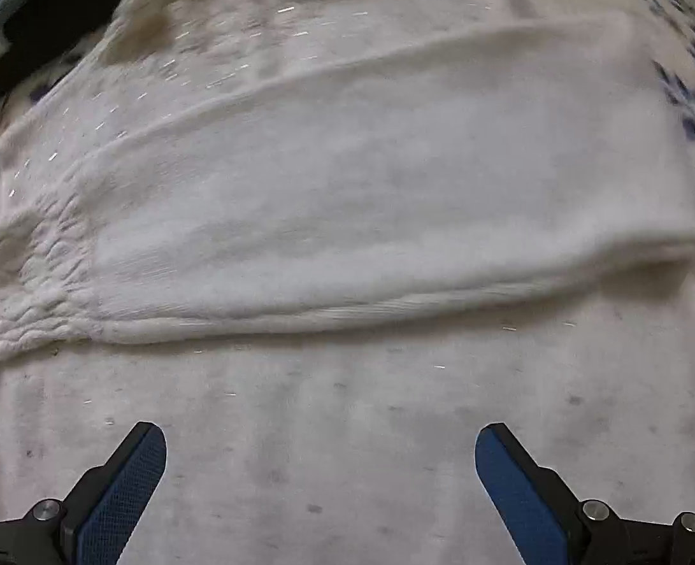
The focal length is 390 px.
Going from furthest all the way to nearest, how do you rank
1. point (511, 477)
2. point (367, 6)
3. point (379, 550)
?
point (367, 6) → point (379, 550) → point (511, 477)

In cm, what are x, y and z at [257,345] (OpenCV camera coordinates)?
(-4.3, 3.0, 18.2)

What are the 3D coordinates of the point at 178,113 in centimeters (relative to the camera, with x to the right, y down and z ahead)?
(-9.3, -9.8, 19.3)

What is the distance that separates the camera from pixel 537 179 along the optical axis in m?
0.173

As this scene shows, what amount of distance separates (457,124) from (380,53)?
0.213 feet

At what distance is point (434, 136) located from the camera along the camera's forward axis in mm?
181

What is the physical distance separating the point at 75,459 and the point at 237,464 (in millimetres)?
103

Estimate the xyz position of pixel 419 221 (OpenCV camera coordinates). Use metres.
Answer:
(0.033, -0.028, 0.177)

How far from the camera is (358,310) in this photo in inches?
7.00

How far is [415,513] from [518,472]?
10.1 cm

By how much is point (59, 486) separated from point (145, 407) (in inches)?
3.43

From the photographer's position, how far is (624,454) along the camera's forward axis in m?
0.153

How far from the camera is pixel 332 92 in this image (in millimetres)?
188

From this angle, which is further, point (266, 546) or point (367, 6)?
point (367, 6)

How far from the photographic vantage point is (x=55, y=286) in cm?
17.9

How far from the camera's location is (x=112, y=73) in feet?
0.695

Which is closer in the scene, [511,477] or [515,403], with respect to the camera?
[511,477]

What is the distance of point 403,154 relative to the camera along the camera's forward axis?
0.181 metres

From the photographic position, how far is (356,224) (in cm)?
17.9

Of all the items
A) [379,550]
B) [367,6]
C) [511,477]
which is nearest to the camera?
[511,477]

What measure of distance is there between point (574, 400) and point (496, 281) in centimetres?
7.2

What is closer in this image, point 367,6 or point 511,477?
point 511,477

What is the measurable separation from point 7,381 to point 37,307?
0.206 feet
